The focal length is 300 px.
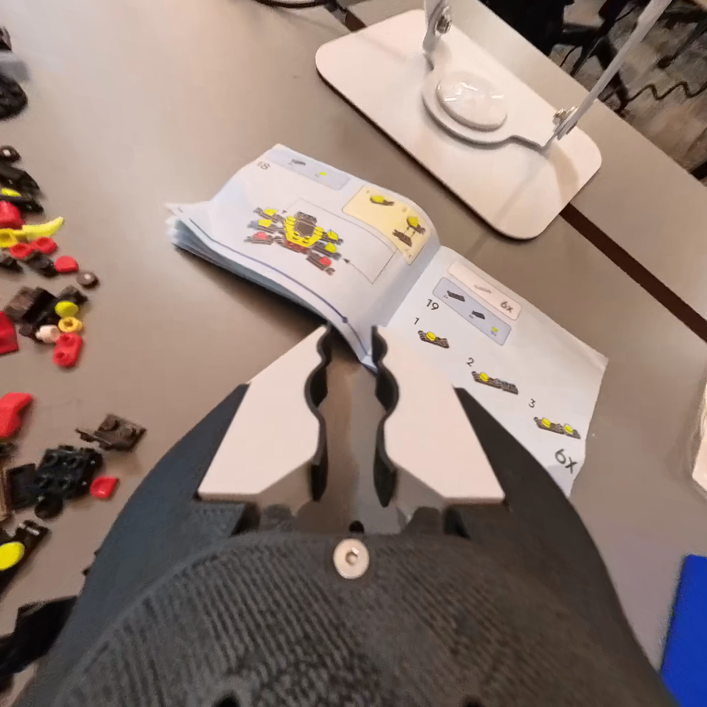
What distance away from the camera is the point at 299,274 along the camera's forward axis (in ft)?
0.50

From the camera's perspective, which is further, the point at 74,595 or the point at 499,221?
the point at 499,221

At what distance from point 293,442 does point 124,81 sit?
10.55 inches

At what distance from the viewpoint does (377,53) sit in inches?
9.80

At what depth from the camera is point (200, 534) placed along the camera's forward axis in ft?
0.18

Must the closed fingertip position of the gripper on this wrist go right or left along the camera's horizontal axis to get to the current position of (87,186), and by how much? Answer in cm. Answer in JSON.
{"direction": "left", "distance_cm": 14.9}

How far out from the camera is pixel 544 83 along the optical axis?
28.9 cm

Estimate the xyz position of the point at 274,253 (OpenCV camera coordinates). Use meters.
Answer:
(-0.041, -0.052, 0.155)

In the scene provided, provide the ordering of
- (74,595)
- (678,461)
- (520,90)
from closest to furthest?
(74,595)
(678,461)
(520,90)

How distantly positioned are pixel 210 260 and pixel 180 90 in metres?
0.14

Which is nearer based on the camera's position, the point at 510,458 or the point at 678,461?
the point at 510,458

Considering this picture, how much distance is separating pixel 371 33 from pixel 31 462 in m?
0.38

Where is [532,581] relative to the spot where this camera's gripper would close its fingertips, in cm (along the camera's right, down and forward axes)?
(2.9, 5.1, -10.5)

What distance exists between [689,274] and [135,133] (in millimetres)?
420

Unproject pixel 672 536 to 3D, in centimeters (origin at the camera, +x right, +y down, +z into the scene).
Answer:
(18.0, 10.3, 16.7)

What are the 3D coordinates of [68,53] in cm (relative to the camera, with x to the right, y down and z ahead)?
(-18.4, -19.3, 19.1)

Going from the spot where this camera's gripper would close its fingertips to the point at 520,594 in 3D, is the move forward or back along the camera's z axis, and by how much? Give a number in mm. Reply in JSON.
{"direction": "back", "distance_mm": 107}

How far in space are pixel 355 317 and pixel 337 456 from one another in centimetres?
7.2

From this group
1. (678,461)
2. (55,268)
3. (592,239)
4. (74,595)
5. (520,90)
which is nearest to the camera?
(74,595)

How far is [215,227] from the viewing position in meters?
0.16

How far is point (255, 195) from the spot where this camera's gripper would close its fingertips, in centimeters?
9.7

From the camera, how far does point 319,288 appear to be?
0.15 meters

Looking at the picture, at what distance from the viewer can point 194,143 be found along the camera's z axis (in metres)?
0.19

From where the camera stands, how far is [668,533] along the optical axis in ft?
0.55

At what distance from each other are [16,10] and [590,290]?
43.1cm

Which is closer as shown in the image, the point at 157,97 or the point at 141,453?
the point at 141,453

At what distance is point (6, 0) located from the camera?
19.4 centimetres
